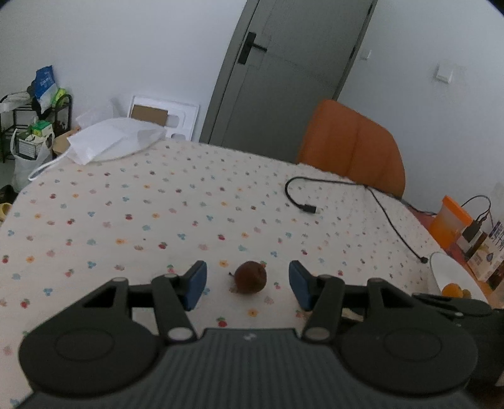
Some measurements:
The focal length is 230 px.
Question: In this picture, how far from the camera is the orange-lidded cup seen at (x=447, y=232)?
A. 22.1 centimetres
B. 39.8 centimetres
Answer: B. 39.8 centimetres

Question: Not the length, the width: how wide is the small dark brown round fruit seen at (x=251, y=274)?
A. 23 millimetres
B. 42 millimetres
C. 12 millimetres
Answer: A. 23 millimetres

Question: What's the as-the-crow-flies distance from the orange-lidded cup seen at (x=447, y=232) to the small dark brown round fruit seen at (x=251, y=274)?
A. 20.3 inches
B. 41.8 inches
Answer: A. 20.3 inches

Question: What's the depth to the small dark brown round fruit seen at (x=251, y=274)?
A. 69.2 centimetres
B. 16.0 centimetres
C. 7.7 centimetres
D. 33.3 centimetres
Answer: B. 16.0 centimetres

